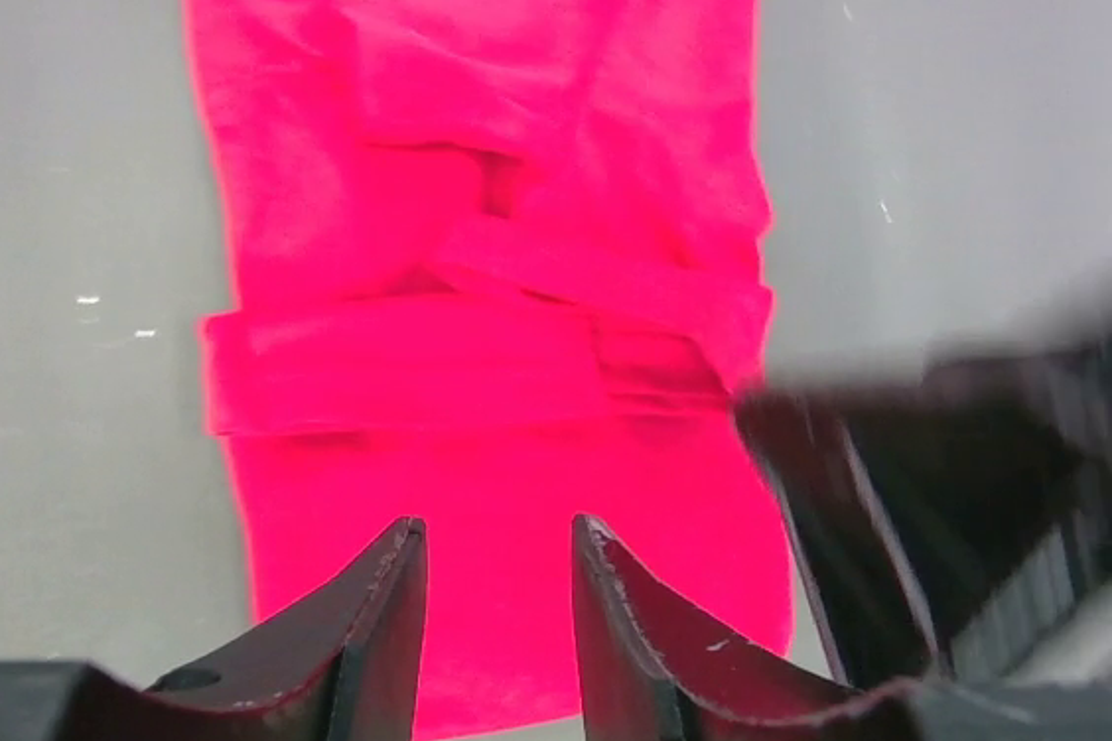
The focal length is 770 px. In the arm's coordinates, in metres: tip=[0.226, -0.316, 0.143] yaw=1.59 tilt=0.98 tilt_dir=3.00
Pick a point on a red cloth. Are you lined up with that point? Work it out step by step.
Red cloth: pixel (495, 200)
Where the gripper would land, going straight down: (416, 522)
Offset right in the picture ≈ 0.025 m
Offset up in the picture ≈ 0.112 m
Picture right, in the arm's axes = (cos(yaw), sin(yaw)) = (cos(1.59), sin(1.59)) = (-0.019, 1.000)
Picture up, in the arm's axes = (-sin(yaw), cos(yaw)) = (-1.000, -0.019)
Move = offset right * picture right + offset up * picture up = 0.025 * (-0.019, 1.000) + 0.112 * (-1.000, -0.019) = (-0.112, 0.023) m
Goal = tip + move = (0.226, -0.316) + (-0.112, 0.023) = (0.114, -0.293) m
Distance to move = sqrt((-0.112)^2 + 0.023^2) = 0.114 m
Lined up (within 0.02 m)? 0.114 >= 0.02, so no
